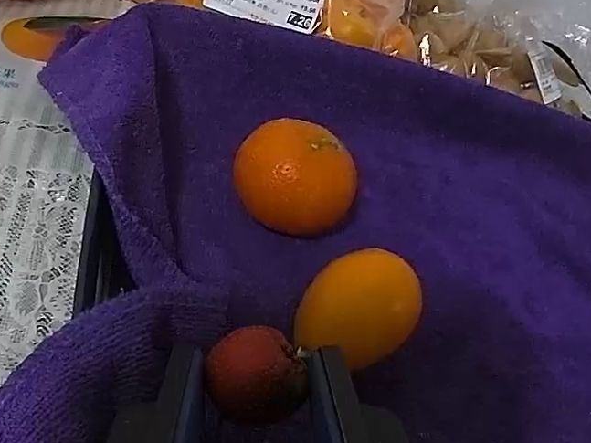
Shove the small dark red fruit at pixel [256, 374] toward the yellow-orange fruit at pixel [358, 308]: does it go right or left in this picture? Right
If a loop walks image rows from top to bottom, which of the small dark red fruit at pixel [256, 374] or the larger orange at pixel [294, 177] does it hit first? The larger orange
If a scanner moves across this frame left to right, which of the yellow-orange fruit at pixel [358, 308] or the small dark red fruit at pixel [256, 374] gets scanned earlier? The small dark red fruit
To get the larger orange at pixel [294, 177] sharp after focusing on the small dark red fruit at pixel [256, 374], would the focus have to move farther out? Yes
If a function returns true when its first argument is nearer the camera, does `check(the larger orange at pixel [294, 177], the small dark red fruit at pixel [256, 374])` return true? No
